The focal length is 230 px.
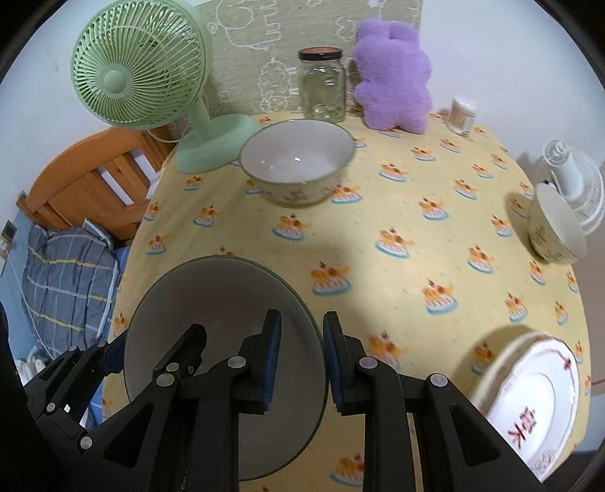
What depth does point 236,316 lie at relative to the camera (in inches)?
5.39

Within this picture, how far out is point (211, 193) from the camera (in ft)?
1.028

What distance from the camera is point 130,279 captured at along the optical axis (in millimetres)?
256

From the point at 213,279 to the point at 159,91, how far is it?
0.244 m

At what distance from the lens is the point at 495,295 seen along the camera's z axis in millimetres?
198

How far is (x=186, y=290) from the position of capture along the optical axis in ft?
0.444

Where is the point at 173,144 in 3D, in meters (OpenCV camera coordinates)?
(-0.311, -0.281, 0.457)

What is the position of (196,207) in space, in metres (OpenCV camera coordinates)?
(-0.148, -0.073, 0.302)

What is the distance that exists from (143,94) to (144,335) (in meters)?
0.266

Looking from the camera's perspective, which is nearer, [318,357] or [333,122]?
[318,357]

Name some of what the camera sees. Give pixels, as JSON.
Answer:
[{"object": "far-edge green fan", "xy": [140, 76]}]

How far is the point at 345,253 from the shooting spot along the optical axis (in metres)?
0.245

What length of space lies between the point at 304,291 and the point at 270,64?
1.394 feet

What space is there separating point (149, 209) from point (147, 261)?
10.6 centimetres

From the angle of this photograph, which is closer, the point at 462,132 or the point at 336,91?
the point at 336,91

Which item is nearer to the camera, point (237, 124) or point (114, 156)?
point (237, 124)

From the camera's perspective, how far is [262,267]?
0.405 ft

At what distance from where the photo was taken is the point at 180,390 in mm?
63
